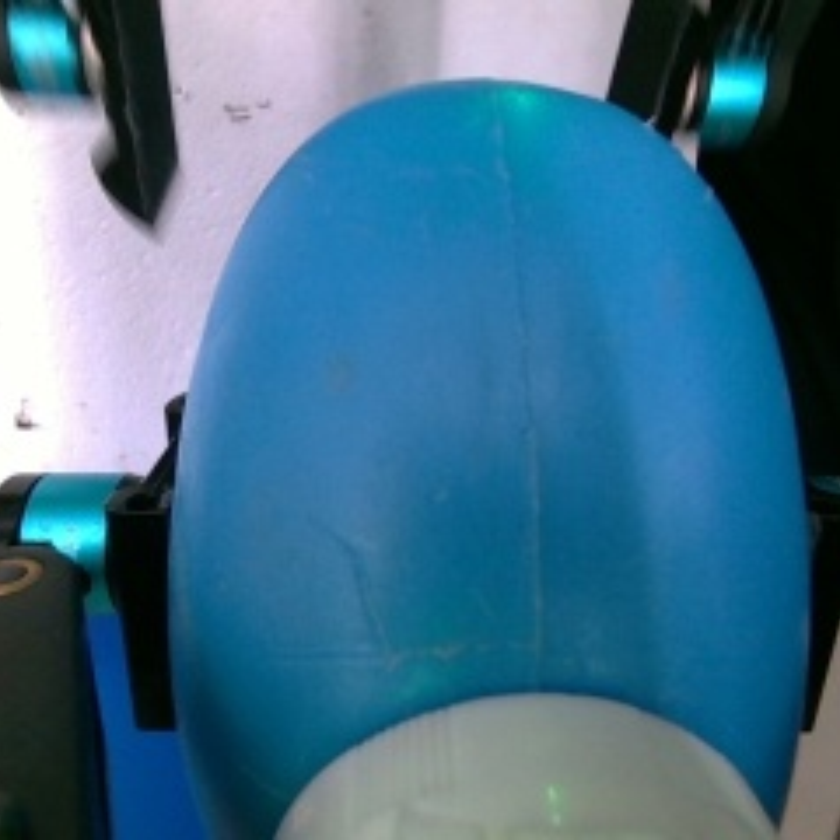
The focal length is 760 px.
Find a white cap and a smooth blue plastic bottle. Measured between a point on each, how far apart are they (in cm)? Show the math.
White cap: pixel (523, 764), depth: about 5.2 cm
Smooth blue plastic bottle: pixel (491, 498), depth: about 6.3 cm
Offset in the image plane: about 1.7 cm
Depth offset = 6.3 - 5.2 = 1.1 cm
Total distance = sqrt(offset in the image plane^2 + depth offset^2) = sqrt(1.7^2 + 1.1^2) = 2.0 cm
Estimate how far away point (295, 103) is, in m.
0.264
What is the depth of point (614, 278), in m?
0.068
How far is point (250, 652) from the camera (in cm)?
6.4
